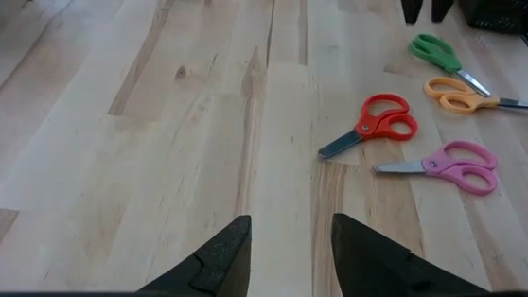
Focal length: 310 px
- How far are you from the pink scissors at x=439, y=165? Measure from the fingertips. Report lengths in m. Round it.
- The pink scissors at x=439, y=165 is 0.21 meters away.
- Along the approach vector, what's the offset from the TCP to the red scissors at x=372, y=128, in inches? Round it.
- I'd say 7 inches.
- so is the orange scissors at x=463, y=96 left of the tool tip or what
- no
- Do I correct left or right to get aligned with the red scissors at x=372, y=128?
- Confirmed: right.
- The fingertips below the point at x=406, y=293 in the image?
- No.
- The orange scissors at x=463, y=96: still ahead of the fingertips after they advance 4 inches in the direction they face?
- yes
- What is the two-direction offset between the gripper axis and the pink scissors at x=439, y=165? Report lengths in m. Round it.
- Shift 0.14 meters to the right and 0.03 meters down.
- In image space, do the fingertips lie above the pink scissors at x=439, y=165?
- No.
